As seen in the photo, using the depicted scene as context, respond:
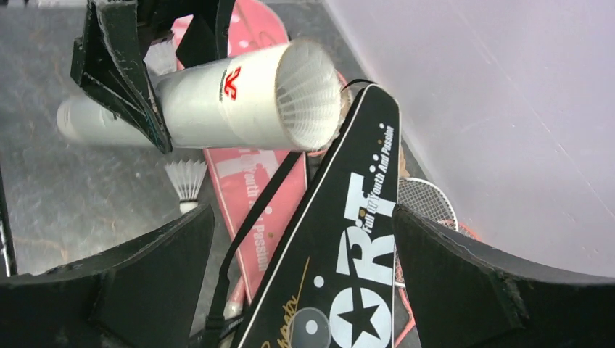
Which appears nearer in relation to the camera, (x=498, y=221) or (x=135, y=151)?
(x=135, y=151)

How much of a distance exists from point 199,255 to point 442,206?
0.607 metres

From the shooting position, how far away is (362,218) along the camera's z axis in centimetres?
52.7

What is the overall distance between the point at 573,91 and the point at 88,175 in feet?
2.393

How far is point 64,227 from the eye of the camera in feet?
1.401

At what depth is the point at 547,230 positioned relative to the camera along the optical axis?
0.532 meters

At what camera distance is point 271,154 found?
0.534m

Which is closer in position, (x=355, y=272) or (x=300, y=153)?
(x=355, y=272)

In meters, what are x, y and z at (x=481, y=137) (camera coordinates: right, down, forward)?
(0.333, -0.072, 0.592)

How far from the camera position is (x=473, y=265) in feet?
0.255

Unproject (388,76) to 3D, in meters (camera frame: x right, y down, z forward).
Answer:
(0.196, -0.234, 0.743)

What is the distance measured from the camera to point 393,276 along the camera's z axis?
0.513 meters

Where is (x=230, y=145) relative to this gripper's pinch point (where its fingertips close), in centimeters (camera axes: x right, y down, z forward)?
(-5.2, -3.8, 7.4)

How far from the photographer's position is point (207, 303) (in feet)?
1.452

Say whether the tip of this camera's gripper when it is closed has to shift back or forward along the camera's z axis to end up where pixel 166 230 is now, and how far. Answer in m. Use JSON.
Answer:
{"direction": "back", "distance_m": 0.042}

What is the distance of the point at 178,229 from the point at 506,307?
0.097 meters

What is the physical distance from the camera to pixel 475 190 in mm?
629

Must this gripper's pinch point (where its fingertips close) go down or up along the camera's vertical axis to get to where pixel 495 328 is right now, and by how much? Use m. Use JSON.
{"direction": "down", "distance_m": 0.017}

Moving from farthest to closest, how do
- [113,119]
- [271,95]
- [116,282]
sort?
[113,119] → [271,95] → [116,282]

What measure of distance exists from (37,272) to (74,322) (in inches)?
18.05

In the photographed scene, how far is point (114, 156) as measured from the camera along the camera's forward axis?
19.26 inches

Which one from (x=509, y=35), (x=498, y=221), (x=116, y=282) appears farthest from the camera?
(x=498, y=221)

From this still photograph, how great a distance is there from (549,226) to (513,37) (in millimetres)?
322

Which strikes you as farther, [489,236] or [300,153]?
[489,236]

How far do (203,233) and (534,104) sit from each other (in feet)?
1.876

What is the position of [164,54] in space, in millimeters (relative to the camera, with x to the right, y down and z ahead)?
(-262, -224, 579)

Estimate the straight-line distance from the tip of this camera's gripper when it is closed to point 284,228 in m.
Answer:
0.348
